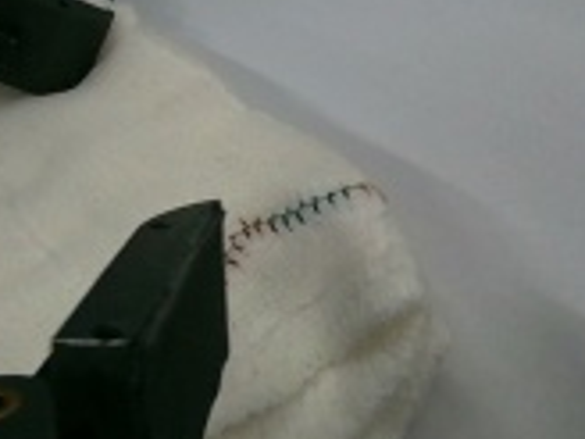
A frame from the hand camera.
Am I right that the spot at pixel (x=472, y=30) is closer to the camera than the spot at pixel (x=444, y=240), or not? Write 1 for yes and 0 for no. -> 0
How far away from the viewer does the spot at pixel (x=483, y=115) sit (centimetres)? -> around 15.4 centimetres
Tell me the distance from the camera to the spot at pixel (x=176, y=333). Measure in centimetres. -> around 7.5 centimetres
